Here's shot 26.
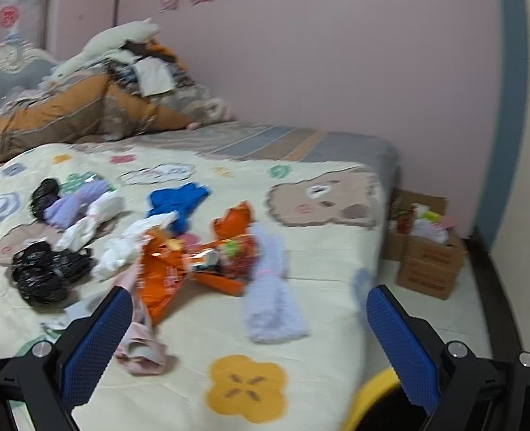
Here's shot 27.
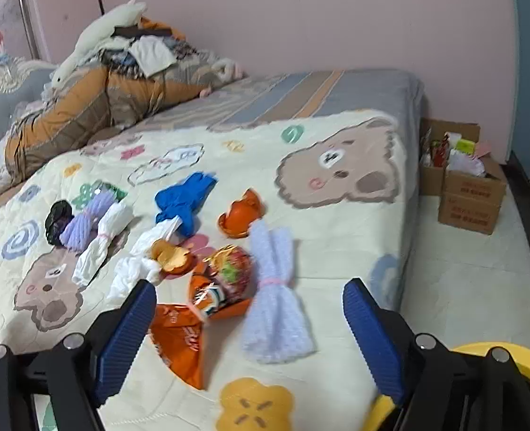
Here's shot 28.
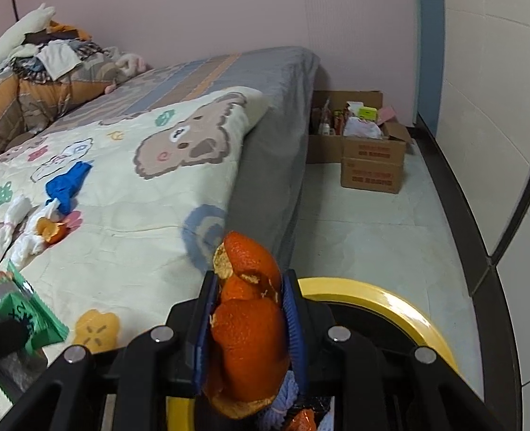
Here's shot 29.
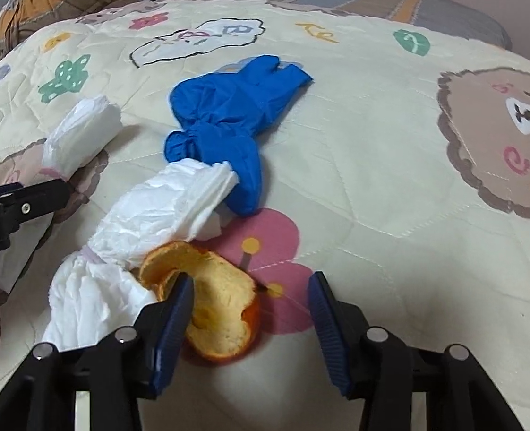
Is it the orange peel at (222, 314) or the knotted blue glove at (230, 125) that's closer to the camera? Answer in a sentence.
Pretty sure it's the orange peel.
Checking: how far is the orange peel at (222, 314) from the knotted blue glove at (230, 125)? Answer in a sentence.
That's roughly 11.0 centimetres.
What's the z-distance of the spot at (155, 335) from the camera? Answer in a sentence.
It's about 7.6 centimetres away.
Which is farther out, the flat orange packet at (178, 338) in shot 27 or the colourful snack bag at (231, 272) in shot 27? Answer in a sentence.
My answer is the colourful snack bag.
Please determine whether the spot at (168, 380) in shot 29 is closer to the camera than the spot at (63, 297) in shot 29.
yes
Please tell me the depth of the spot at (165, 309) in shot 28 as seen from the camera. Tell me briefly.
Roughly 24.9 centimetres from the viewpoint.
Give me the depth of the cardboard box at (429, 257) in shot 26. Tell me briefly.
Estimated at 112.0 centimetres.
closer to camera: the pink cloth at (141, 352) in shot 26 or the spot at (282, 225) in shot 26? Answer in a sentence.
The pink cloth at (141, 352) in shot 26 is in front.
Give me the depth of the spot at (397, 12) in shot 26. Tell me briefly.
120.5 centimetres from the camera.
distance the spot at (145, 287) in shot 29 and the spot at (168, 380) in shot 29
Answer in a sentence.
The distance is about 5.4 centimetres.
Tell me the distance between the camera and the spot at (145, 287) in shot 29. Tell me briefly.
Roughly 11.6 centimetres.
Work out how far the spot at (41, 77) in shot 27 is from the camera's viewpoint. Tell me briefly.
About 144.9 centimetres.
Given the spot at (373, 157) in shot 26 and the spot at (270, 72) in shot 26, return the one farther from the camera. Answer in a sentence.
It's the spot at (270, 72) in shot 26.
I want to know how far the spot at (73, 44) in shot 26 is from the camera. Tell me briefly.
172.7 centimetres or so.
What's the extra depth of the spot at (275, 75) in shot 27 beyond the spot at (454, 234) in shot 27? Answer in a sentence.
Depth difference is 55.7 centimetres.
